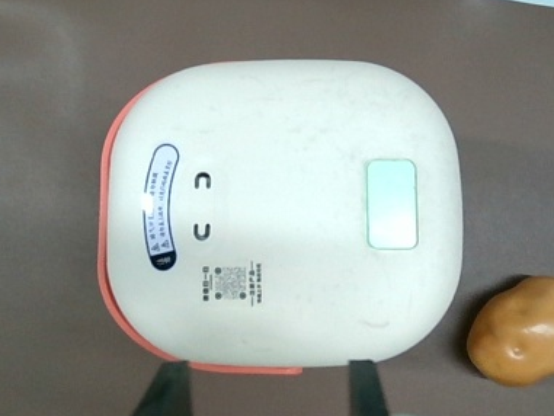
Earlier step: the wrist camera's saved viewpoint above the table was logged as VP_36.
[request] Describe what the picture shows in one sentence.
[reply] A white appliance with rounded corners and a coral-pink edge sits on a brownish-grey surface, with a smooth tan-brown lump partly in view beside it.
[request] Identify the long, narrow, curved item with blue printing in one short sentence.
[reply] It is a sticker with a blue border and printed text.
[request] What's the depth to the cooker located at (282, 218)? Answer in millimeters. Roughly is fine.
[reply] 287
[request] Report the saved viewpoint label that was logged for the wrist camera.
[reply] VP_36
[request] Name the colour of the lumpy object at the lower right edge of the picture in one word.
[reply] Brown
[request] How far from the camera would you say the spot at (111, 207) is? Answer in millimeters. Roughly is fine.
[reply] 305
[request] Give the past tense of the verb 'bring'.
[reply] Brought
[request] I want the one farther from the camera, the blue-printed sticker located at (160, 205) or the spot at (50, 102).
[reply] spot at (50, 102)
